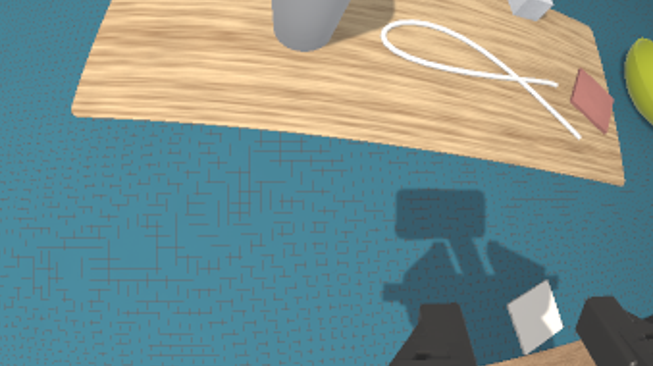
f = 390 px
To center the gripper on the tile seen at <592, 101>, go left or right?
Right
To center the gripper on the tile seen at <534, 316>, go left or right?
Right
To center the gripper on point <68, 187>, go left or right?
Left
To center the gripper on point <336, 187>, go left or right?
Left
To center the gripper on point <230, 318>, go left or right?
Left
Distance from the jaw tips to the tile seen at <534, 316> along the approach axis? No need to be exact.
About 0.20 m
